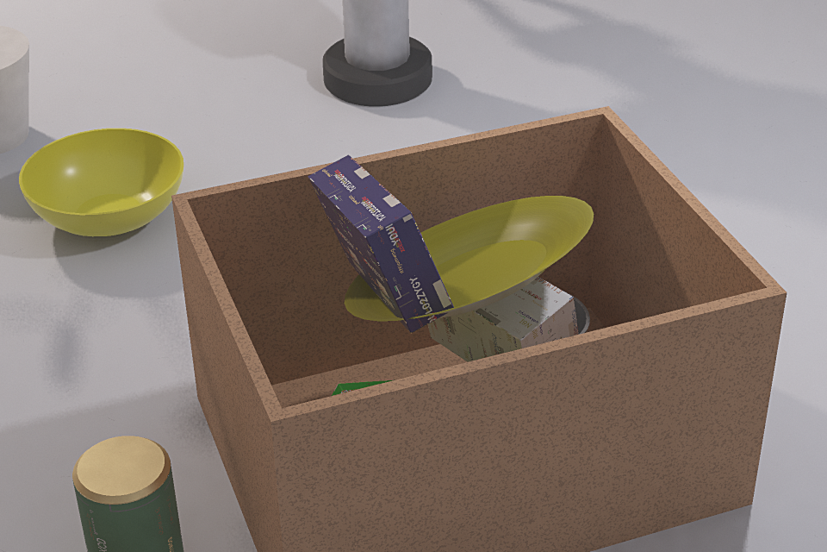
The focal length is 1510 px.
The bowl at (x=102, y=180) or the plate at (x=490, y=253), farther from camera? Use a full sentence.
Out of the bowl at (x=102, y=180) and the plate at (x=490, y=253), the one further from the camera is the bowl.
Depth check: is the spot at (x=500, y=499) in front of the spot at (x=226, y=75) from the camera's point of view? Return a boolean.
True
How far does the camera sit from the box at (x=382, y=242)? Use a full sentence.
The z-distance from the camera to the box at (x=382, y=242) is 1.10 m.
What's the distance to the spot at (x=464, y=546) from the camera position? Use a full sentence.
From the lens, the spot at (x=464, y=546) is about 1.16 m away.
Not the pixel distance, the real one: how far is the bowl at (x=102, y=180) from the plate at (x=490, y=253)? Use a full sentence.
Going straight from the bowl at (x=102, y=180) to the plate at (x=490, y=253) covers 0.58 m.
